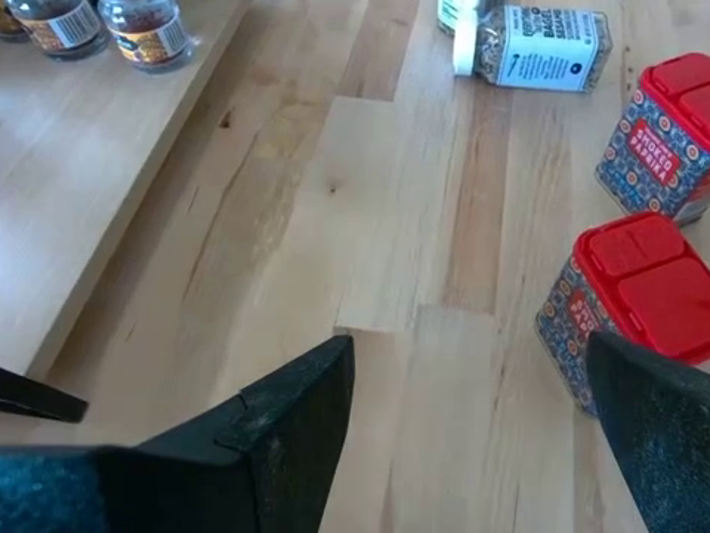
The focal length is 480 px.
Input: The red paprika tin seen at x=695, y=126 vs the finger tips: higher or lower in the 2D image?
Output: The red paprika tin seen at x=695, y=126 is higher in the 2D image.
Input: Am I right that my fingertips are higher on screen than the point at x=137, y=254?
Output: No.
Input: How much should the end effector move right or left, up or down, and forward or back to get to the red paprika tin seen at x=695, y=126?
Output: 12.7cm to the right, 4.2cm up and 15.4cm forward to get there.
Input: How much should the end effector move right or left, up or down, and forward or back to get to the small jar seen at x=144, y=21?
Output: 17.1cm to the left, 9.7cm up and 20.9cm forward to get there.
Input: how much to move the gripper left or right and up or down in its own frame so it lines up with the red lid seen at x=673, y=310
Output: The in-plane displacement from the gripper axis to the red lid seen at x=673, y=310 amounts to 8.8cm to the right and 2.2cm down.
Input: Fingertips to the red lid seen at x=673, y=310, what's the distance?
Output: Estimated at 11.6cm.
